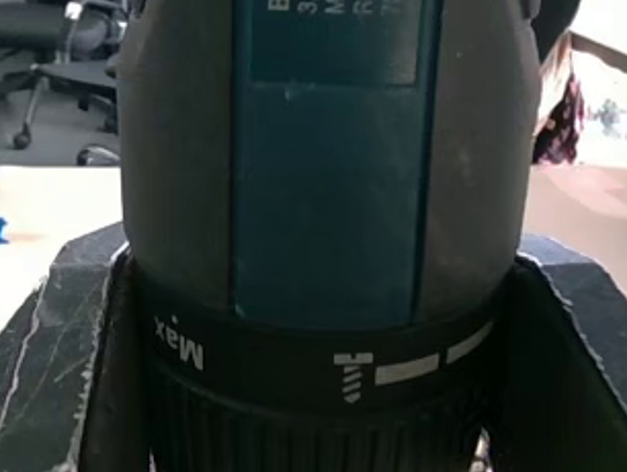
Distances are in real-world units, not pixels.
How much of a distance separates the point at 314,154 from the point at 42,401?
0.093 feet

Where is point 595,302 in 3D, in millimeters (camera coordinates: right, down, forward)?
(25, 6, 73)

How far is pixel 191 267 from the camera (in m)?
0.070

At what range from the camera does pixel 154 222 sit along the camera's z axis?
71 millimetres

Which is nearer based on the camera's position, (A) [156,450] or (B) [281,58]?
(B) [281,58]

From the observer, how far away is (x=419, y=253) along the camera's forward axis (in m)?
0.068

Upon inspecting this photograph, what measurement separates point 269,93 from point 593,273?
0.118 ft

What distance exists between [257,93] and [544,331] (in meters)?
0.034

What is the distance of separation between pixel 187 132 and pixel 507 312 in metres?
0.036

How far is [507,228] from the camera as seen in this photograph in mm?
73

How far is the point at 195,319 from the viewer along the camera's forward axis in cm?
7.2

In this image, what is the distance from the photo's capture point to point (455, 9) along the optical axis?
0.061 meters

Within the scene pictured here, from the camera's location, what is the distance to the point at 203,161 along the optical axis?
6.5cm

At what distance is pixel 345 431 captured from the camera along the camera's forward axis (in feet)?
0.245

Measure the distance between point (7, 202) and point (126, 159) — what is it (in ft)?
2.025

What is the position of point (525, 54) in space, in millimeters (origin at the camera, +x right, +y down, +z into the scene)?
(17, -15, 66)

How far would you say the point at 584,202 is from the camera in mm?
808

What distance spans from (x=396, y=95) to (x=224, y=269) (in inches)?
0.81

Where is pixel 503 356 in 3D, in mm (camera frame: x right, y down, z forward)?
(19, 12, 83)

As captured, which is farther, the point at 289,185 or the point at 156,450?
the point at 156,450
